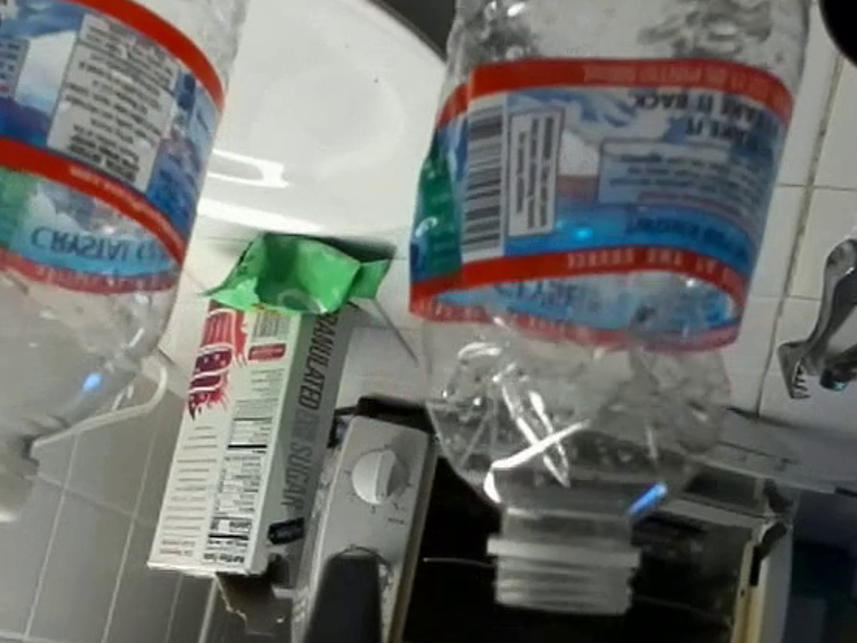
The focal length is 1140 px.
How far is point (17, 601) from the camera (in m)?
0.799
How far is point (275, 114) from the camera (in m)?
0.440
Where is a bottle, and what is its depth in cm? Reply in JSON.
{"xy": [631, 10], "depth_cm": 19.8}
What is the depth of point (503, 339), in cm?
20.5
